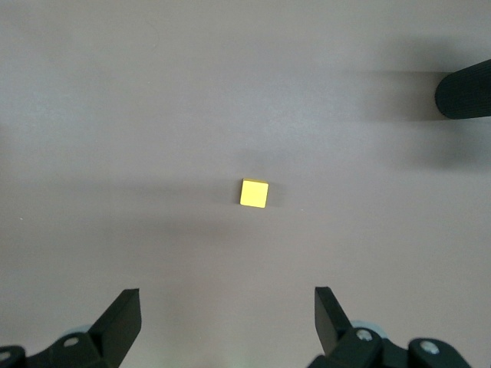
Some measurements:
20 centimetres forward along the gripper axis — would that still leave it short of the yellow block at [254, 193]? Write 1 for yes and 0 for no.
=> 1
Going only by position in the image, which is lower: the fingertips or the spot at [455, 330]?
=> In the image, the spot at [455, 330] appears lower than the fingertips.
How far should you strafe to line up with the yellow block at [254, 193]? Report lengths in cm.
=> 2.9 centimetres to the right, more or less.
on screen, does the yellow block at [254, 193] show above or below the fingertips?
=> In the frame, the yellow block at [254, 193] is above the fingertips.
